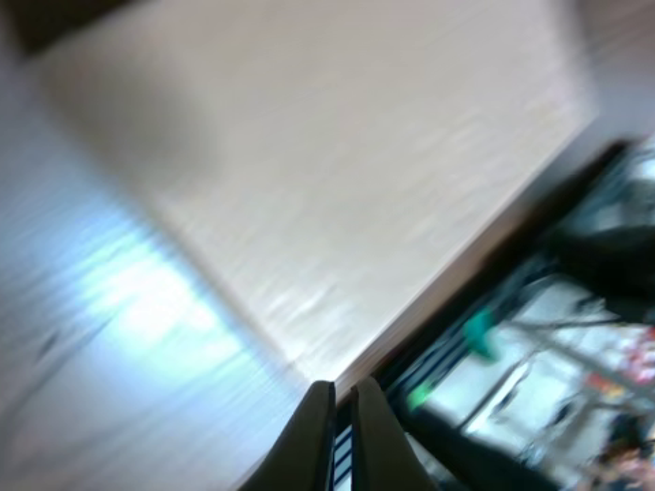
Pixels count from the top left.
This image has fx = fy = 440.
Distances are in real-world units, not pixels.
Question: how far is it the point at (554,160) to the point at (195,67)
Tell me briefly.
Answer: Around 18.2 inches, point to point.

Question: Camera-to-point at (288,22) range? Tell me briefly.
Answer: Depth: 10.4 inches.

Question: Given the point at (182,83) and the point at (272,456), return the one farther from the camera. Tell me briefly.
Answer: I'd go with the point at (182,83).

